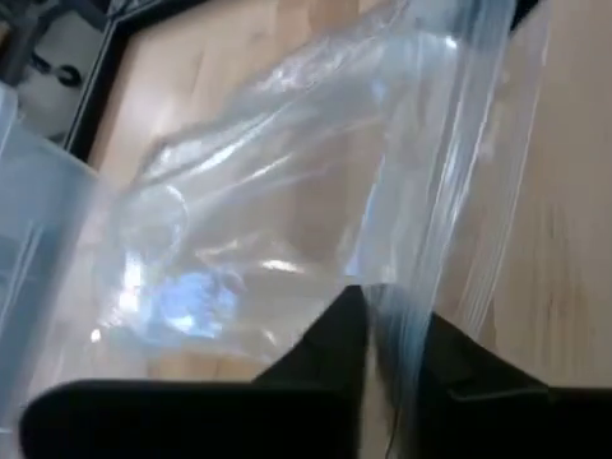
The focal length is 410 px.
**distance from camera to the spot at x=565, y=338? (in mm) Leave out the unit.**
189

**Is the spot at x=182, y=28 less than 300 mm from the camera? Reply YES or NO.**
NO

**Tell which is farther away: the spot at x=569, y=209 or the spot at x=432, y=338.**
spot at x=569, y=209

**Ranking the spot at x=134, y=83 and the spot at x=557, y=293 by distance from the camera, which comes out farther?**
spot at x=134, y=83

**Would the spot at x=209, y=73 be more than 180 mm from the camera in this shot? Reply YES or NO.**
YES

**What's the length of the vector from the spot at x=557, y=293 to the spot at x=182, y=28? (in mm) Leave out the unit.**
471

